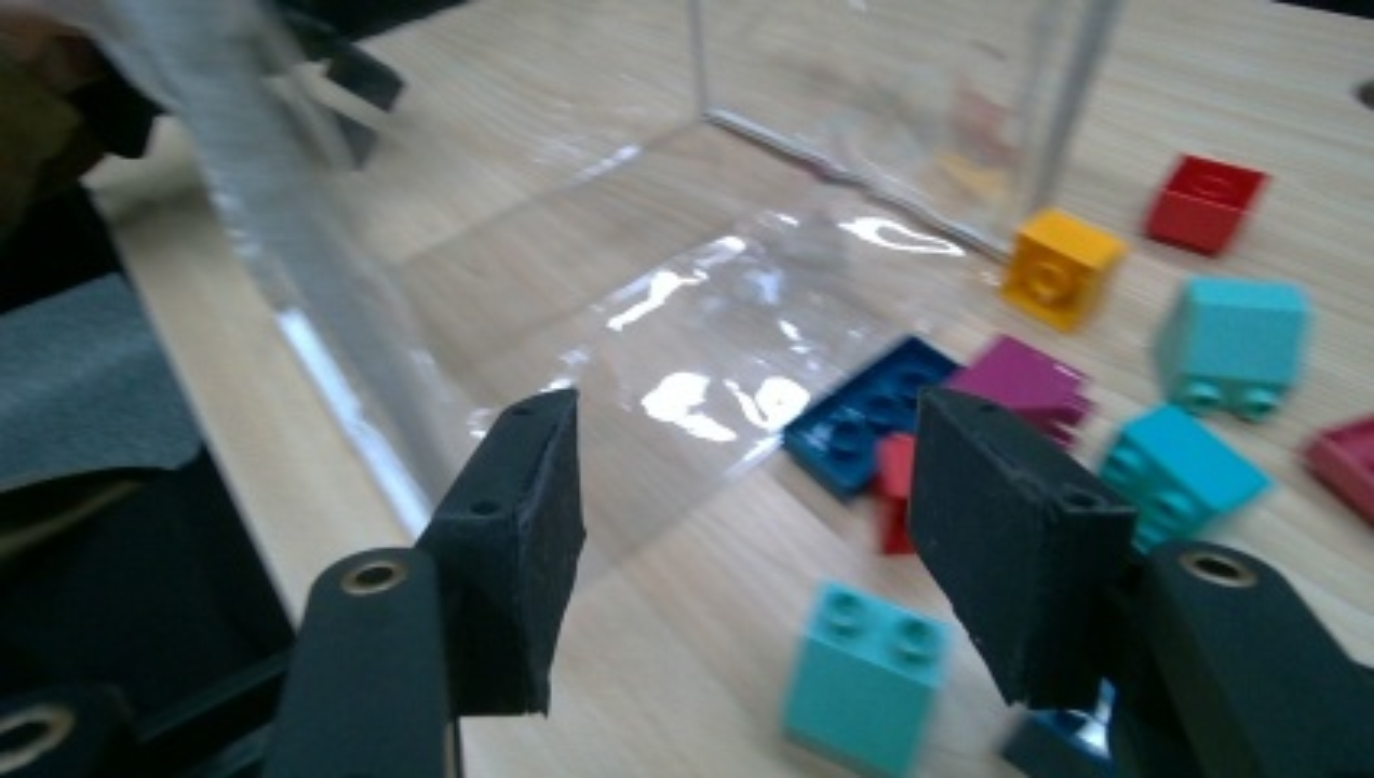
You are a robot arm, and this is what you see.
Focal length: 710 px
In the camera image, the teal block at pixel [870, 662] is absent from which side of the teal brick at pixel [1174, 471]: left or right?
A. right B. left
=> A
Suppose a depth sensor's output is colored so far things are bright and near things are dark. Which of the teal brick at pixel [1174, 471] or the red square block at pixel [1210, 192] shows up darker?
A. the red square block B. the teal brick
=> B
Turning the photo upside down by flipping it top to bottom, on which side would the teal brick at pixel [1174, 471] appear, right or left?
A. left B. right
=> B
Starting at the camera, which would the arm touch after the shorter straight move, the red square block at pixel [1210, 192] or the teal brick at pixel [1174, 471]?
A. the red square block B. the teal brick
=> B
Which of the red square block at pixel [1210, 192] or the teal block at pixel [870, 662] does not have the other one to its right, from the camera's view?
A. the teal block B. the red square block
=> B
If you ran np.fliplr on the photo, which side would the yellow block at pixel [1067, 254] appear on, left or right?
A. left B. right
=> A
